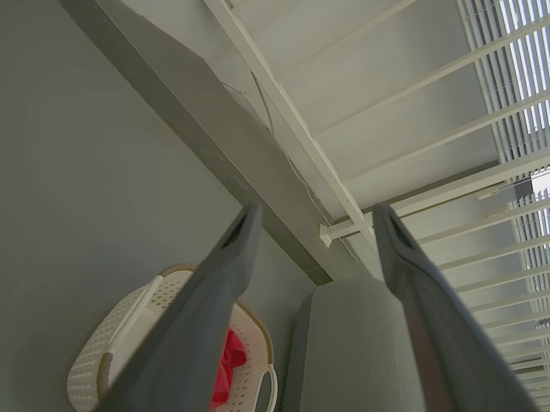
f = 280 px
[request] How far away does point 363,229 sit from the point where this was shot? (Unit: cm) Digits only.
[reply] 102.4
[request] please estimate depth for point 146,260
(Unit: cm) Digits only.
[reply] 56.3
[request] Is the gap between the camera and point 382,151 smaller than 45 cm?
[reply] No
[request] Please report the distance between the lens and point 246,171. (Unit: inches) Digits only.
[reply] 32.1
